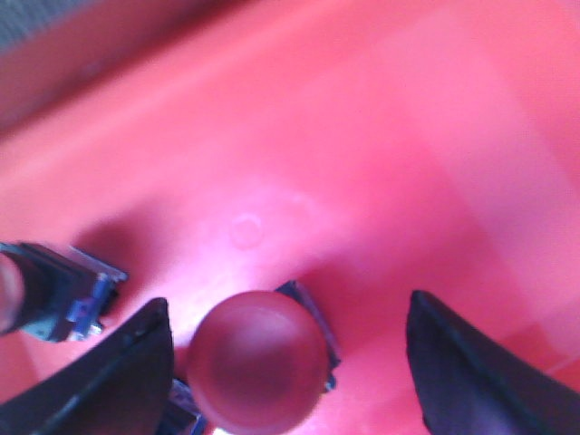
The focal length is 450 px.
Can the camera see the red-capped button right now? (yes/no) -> Yes
